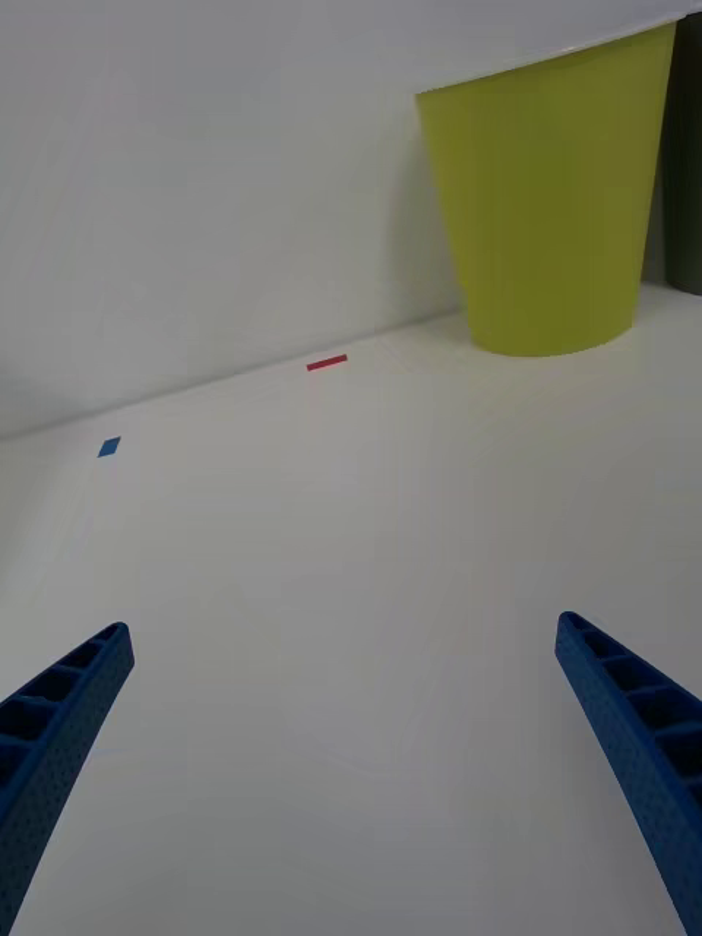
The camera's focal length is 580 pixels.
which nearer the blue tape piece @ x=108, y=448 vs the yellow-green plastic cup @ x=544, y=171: the yellow-green plastic cup
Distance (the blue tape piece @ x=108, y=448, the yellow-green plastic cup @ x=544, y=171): 46.7 cm
